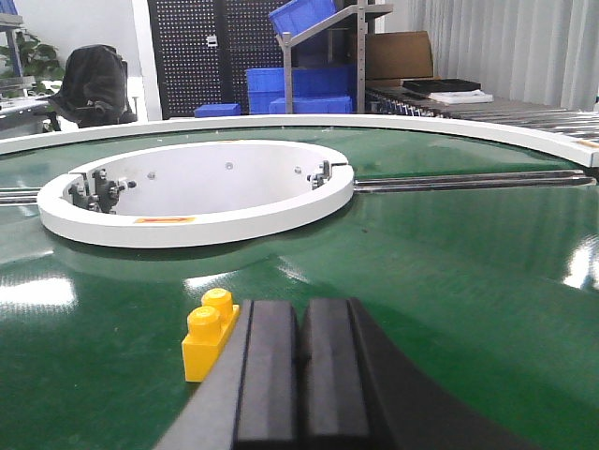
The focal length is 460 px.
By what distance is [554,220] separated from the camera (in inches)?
27.16

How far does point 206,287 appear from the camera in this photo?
1.758ft

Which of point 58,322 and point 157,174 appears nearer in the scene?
point 58,322

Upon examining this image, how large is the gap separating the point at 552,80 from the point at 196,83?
10.291ft

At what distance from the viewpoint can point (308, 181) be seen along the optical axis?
1103 millimetres

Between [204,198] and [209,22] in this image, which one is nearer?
[204,198]

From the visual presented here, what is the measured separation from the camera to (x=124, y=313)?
488 millimetres

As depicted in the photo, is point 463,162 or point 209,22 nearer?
point 463,162

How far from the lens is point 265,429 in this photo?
7.6 cm

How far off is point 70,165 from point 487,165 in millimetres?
1016

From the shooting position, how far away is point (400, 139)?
4.512ft

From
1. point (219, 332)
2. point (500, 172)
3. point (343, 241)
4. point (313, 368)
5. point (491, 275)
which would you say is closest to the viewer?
point (313, 368)

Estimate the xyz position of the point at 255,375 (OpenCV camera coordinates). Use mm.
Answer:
(-8, 31, 88)

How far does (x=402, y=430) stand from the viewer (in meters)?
0.073

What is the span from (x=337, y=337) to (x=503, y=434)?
0.036 m

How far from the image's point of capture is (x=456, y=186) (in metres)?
0.894

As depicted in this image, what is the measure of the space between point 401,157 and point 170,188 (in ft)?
1.905

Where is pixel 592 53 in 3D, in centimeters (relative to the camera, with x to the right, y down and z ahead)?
(130.6, -69.5, 206.3)

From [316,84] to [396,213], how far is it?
2.554 m

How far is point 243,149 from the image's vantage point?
47.23 inches

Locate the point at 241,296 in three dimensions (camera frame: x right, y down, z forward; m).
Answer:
(-0.062, 0.095, 0.511)

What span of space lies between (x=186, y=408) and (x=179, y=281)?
49.2 cm

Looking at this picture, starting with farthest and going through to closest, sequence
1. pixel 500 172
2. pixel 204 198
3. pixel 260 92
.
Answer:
pixel 260 92 > pixel 204 198 > pixel 500 172
